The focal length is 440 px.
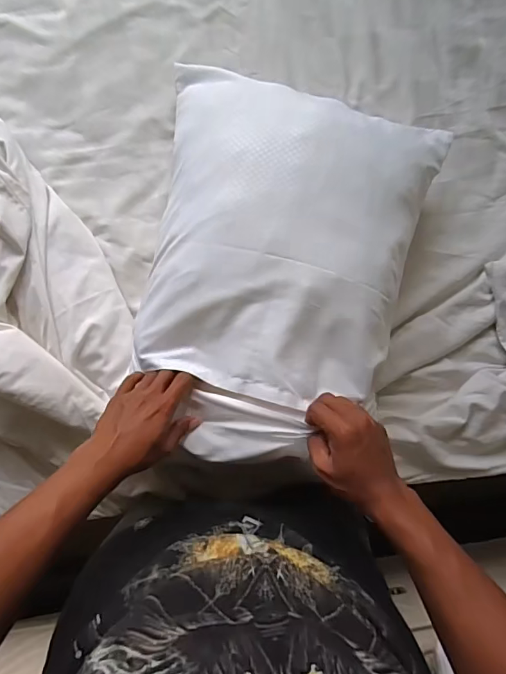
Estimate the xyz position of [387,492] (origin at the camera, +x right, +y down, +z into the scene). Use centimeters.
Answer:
(12.8, 14.7, 41.3)

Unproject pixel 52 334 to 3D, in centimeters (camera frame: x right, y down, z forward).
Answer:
(-27.5, -0.4, 59.6)

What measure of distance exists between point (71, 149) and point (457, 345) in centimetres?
68.6

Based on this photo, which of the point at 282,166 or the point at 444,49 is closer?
the point at 282,166

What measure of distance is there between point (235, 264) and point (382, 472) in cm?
27.6

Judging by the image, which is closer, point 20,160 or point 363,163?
point 363,163

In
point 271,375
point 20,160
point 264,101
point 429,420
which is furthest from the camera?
point 429,420

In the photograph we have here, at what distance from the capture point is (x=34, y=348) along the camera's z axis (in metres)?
0.57

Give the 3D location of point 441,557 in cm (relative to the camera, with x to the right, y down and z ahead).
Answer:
(16.1, 18.9, 37.3)

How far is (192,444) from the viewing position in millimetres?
516

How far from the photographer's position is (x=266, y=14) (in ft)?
2.31

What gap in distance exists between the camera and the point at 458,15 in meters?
0.74

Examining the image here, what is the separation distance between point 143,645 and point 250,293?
35.0 cm

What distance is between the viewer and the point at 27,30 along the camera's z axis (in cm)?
66.0

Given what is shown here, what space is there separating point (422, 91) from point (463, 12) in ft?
0.51

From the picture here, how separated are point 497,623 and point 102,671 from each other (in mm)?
293

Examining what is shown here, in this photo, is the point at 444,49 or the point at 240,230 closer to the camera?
the point at 240,230

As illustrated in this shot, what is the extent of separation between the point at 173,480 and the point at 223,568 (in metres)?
0.30

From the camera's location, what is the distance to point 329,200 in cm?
51.7

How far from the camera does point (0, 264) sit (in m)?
0.58

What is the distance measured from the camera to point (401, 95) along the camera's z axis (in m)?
0.73

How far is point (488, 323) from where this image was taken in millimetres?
724

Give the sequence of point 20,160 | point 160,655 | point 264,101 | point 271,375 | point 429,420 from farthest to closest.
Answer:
point 429,420, point 20,160, point 264,101, point 271,375, point 160,655
